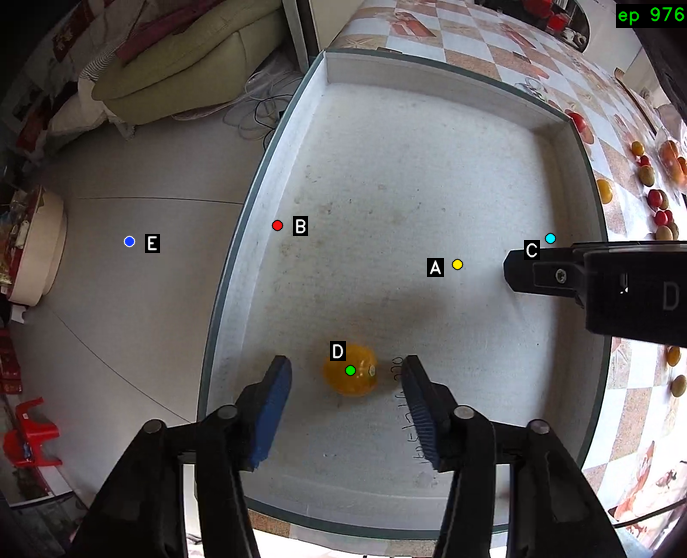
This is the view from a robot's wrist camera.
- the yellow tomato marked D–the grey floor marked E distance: 1197 millimeters
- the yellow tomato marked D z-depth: 110 millimeters
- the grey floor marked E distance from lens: 830 millimeters
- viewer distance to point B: 146 millimeters
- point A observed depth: 135 millimeters
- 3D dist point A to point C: 79 millimeters
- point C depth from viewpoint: 135 millimeters
